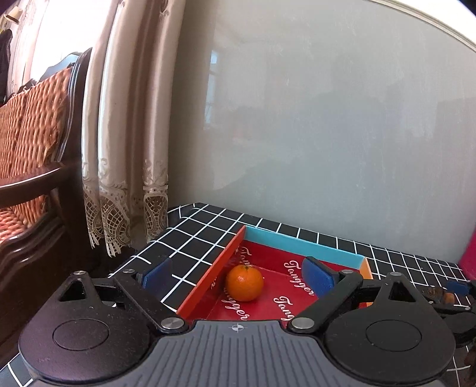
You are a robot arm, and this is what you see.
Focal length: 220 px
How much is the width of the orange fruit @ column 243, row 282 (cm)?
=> Around 4.0 centimetres across.
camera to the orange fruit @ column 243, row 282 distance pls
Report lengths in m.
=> About 0.220 metres from the camera.
